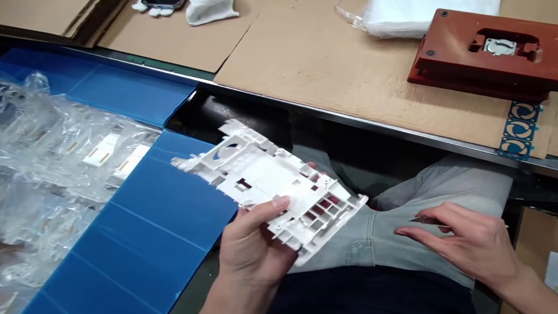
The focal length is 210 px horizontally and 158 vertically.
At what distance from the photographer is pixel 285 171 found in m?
0.227

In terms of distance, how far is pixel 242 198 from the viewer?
0.729 feet

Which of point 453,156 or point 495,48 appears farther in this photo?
point 453,156

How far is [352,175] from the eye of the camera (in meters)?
0.917

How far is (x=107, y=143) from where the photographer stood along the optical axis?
56.0 centimetres

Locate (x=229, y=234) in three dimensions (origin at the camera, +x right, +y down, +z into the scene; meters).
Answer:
(-0.039, 0.087, 0.197)

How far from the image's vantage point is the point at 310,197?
0.685 feet

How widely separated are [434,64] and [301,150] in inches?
22.77

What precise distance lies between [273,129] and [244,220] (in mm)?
923

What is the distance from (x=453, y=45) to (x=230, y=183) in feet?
1.175

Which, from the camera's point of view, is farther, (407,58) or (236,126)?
(407,58)

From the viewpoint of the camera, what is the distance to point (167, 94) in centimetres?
47.8

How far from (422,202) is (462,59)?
1.105ft

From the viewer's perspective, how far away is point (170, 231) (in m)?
0.370

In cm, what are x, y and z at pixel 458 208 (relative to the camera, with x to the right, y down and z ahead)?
(20.3, 8.1, 19.2)

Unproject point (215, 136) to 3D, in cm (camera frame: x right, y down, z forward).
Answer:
(-32.9, -15.3, 130.9)

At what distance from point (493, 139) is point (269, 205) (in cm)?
33.0

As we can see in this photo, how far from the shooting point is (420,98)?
0.924ft

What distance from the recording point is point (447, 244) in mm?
182

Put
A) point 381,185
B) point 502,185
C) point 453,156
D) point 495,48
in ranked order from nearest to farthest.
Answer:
1. point 495,48
2. point 502,185
3. point 453,156
4. point 381,185

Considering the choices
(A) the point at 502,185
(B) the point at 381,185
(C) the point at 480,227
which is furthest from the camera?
(B) the point at 381,185

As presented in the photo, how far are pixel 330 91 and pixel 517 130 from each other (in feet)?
0.987

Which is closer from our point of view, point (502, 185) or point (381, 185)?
point (502, 185)
